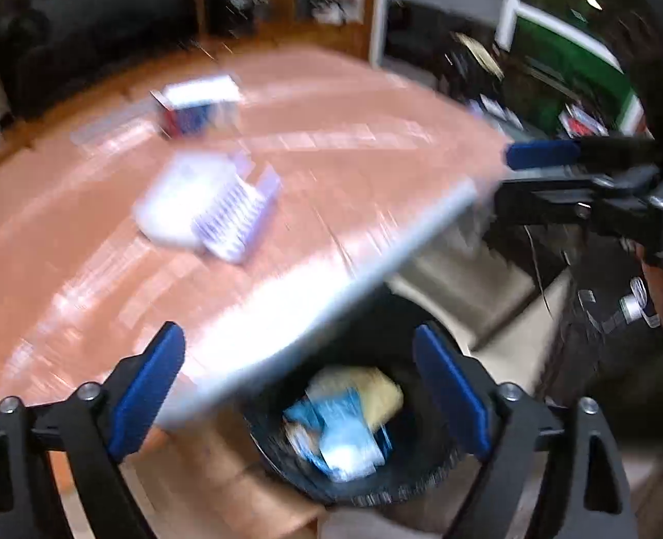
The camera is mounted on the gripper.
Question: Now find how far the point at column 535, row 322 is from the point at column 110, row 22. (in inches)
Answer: 93.7 in

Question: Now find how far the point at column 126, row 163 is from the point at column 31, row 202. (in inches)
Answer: 4.9 in

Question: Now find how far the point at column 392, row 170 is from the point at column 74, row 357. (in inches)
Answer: 11.5 in

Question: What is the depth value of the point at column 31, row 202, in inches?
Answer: 8.5 in

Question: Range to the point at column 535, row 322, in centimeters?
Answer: 105.5 cm

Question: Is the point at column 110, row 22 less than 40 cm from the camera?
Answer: No

